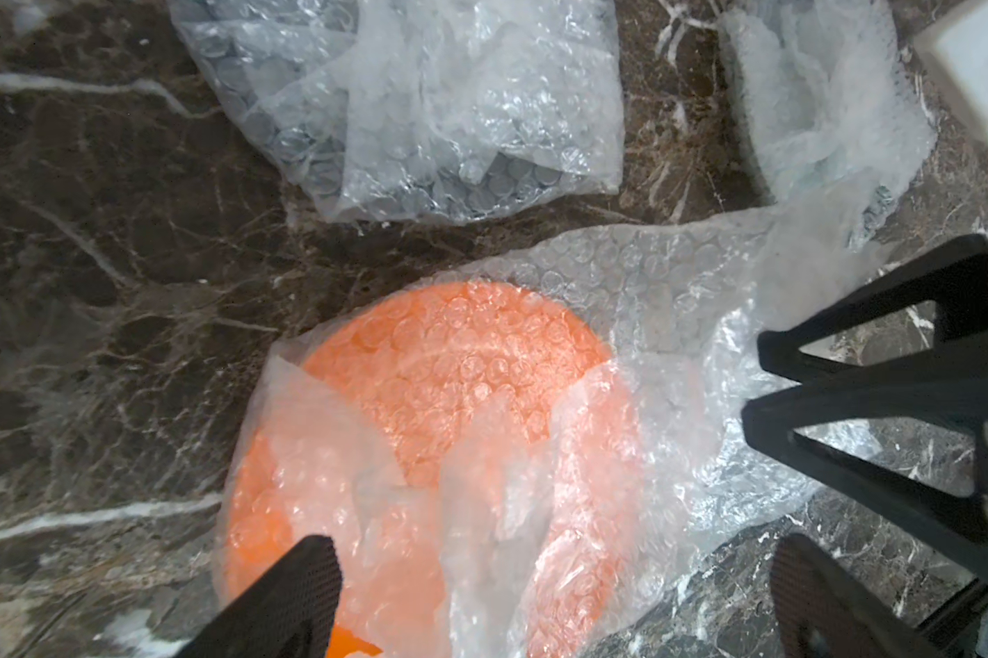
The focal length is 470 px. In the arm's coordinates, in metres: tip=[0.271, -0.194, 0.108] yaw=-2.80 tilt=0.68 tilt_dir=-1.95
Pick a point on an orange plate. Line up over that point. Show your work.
Orange plate: at (448, 342)
Where the gripper would land: (460, 469)
Gap right in the image ≈ -0.003 m
Gap up in the image ≈ 0.038 m
Image right, in the arm's axes = (cos(yaw), sin(yaw)) = (cos(-2.80), sin(-2.80)) = (-0.942, -0.335)
Image up, in the arm's axes = (-sin(yaw), cos(yaw)) = (0.335, -0.942)
Move = gap right * image right + gap up * image up = -0.003 * (-0.942, -0.335) + 0.038 * (0.335, -0.942) = (0.016, -0.035) m
New position = tip + move = (0.271, -0.194) + (0.016, -0.035) = (0.287, -0.229) m
Length of the move = sqrt(0.016^2 + (-0.035)^2) = 0.038 m
Lined up before the move (within 0.02 m)? 0.038 >= 0.02, so no
